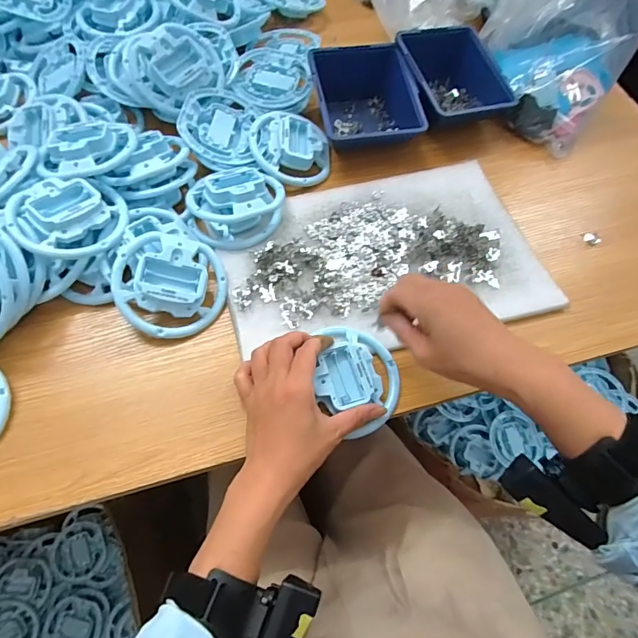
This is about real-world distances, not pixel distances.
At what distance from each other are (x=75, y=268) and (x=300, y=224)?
0.756ft

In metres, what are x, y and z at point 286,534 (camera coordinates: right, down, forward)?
(-0.037, 0.243, 0.483)

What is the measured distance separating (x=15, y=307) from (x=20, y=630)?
70.8cm

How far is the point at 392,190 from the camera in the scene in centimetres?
51.1

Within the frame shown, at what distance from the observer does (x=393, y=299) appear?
35.5 cm

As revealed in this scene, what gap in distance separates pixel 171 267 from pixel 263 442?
7.25 inches

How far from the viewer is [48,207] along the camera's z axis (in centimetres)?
39.9

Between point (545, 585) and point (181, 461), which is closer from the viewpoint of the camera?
point (181, 461)

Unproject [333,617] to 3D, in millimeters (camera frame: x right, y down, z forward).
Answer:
(13, 275, 394)

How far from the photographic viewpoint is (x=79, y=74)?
0.510 meters

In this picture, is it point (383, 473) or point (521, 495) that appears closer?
point (521, 495)

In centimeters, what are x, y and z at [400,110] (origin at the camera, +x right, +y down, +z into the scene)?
(10.2, -26.2, 55.5)

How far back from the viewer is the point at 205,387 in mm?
396

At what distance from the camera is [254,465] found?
0.335m

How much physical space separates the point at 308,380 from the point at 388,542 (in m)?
0.256

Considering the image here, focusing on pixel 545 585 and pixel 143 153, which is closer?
pixel 143 153

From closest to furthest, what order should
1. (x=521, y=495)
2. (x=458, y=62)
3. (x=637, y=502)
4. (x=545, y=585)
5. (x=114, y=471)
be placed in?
1. (x=637, y=502)
2. (x=521, y=495)
3. (x=114, y=471)
4. (x=458, y=62)
5. (x=545, y=585)

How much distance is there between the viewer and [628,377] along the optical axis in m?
0.849

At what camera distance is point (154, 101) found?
0.498m

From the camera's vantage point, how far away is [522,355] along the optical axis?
0.309m

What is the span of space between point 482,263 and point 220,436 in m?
0.320

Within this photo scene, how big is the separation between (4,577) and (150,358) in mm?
684

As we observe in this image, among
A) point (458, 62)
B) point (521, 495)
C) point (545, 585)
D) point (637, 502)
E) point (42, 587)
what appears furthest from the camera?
point (545, 585)
